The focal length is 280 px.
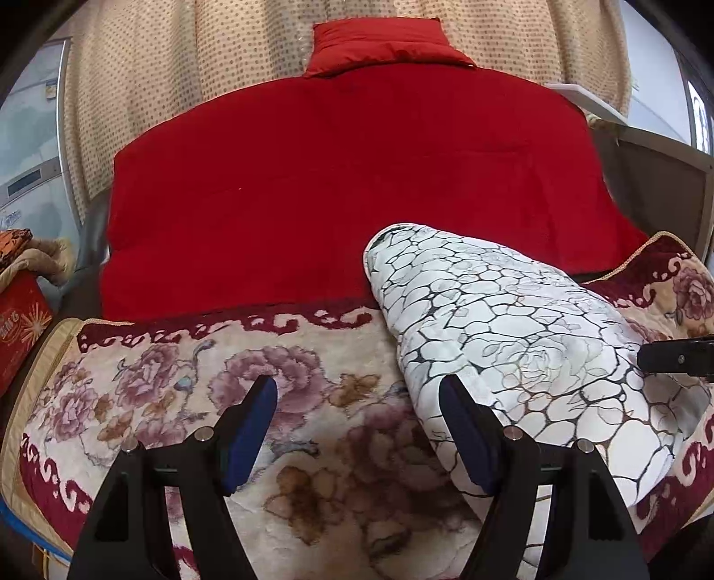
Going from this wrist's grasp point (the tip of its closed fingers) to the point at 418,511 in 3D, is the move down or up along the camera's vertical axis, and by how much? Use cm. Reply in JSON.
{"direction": "down", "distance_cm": 11.5}

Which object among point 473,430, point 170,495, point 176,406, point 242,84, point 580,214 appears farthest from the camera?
point 242,84

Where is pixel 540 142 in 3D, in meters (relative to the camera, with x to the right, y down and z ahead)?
(0.407, -0.362, 0.418)

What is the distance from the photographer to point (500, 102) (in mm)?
416

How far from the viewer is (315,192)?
1.521ft

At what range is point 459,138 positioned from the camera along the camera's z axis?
43.5 centimetres

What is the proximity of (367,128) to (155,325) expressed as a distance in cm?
56.7

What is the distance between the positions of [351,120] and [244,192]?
0.257 meters

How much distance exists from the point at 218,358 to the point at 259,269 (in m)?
0.192

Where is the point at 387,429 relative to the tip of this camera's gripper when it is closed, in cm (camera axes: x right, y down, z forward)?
(2.8, 7.3, 9.4)

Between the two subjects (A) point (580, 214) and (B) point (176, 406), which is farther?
(A) point (580, 214)

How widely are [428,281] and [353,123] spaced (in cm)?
40.2

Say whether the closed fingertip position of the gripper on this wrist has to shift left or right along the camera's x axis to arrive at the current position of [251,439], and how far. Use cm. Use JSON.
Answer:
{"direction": "left", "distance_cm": 3.6}

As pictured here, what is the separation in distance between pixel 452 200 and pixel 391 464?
1.392 ft

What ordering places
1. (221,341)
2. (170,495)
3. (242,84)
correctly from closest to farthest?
(170,495), (221,341), (242,84)

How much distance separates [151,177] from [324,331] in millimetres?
598

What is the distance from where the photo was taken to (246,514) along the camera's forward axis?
164 millimetres

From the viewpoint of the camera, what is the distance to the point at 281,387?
284 mm

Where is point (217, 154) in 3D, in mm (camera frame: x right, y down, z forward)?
(-301, -331, 472)

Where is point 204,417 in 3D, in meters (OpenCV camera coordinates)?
(-0.160, 0.117, 0.241)

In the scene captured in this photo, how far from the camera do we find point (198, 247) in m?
0.469

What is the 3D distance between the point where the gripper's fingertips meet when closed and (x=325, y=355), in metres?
0.192

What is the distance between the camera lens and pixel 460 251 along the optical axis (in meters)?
0.282

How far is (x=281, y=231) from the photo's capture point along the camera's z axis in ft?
1.511

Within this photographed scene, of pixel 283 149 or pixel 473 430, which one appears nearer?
pixel 473 430

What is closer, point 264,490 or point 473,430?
point 473,430

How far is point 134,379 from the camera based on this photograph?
0.996 feet
